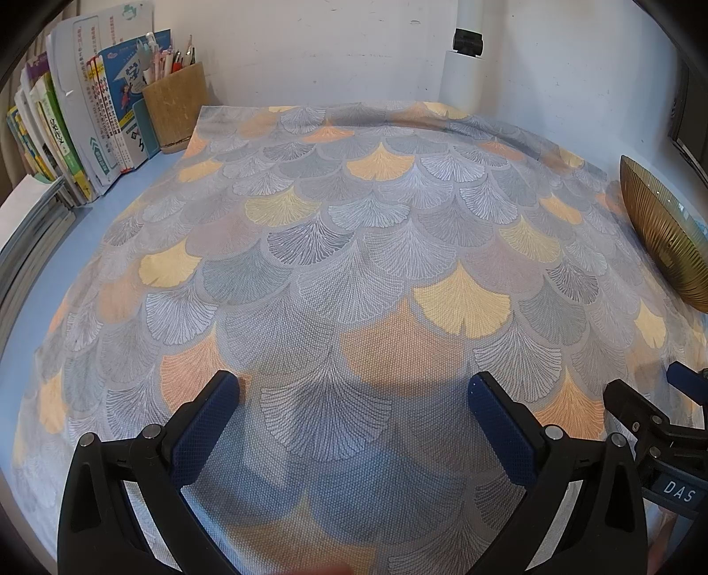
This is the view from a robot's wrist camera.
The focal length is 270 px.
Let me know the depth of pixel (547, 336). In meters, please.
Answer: Estimated at 0.123 meters.
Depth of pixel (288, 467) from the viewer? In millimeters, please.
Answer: Estimated at 90 millimeters.
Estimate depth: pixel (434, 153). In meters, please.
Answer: About 0.211 meters.
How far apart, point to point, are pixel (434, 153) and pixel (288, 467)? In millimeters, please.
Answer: ~250 millimeters
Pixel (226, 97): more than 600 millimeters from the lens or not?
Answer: no
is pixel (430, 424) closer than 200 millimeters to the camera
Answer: yes
